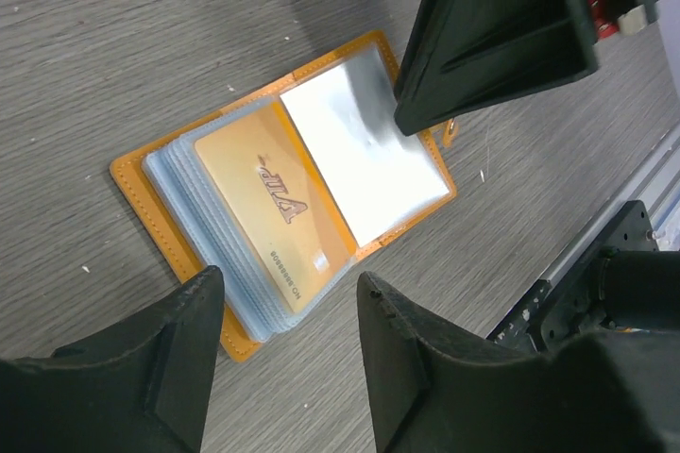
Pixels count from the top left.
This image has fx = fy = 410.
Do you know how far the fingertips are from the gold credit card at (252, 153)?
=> The gold credit card at (252, 153) is 6.0 cm away.
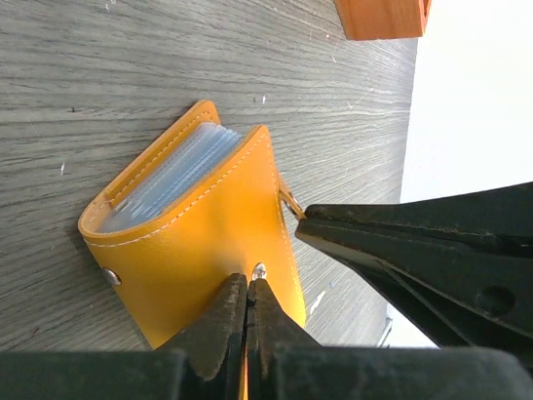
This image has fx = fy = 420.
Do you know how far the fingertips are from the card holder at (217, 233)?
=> The card holder at (217, 233) is 2.7 cm away.
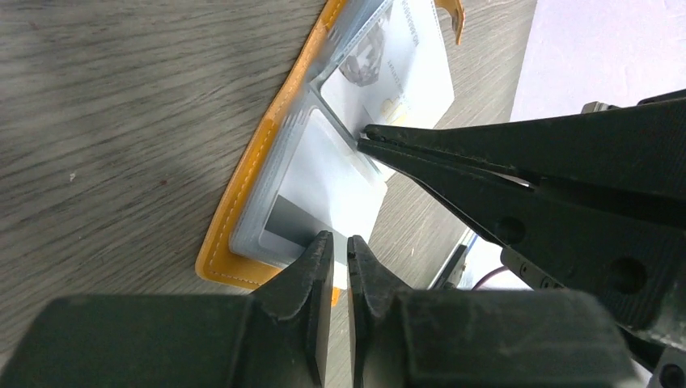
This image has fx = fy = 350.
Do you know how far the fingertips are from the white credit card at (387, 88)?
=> The white credit card at (387, 88) is 7.1 cm away.
